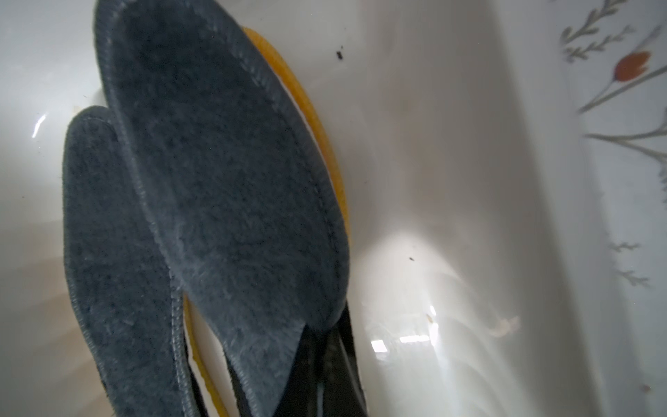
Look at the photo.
By my estimate, pixel (x=212, y=62) is 7.5 cm from the camera.
The camera is separated from pixel (x=167, y=305) by 11.4 cm.
The scene depth at pixel (x=447, y=383) is 11.7 cm.
Of pixel (x=123, y=241) and pixel (x=192, y=43), nearest the camera position is pixel (x=192, y=43).
